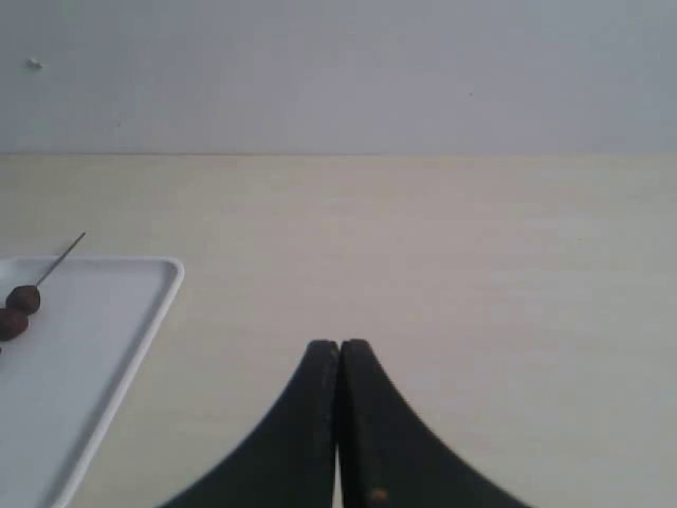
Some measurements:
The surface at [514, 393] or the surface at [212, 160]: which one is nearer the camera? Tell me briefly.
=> Looks like the surface at [514, 393].
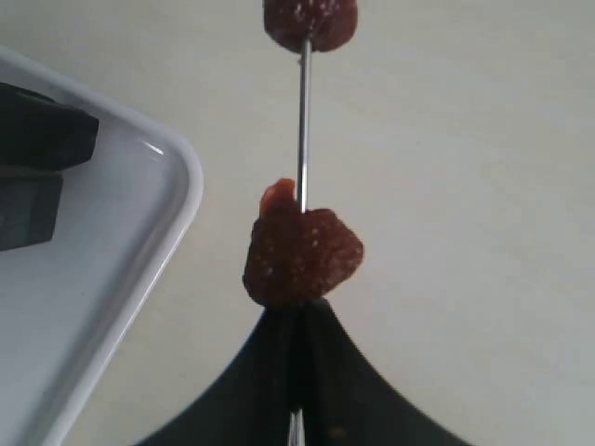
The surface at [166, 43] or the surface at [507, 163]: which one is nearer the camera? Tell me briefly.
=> Looks like the surface at [507, 163].
